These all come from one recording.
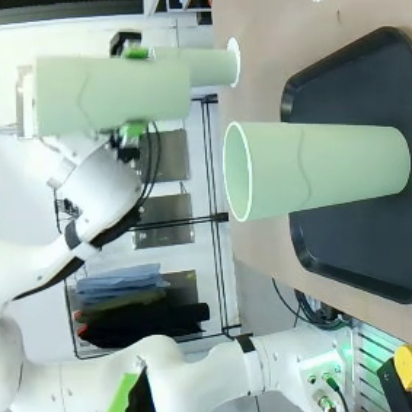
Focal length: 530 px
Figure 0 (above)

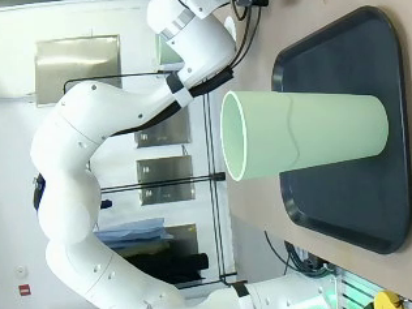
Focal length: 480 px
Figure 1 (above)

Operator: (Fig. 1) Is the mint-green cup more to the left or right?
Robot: Right.
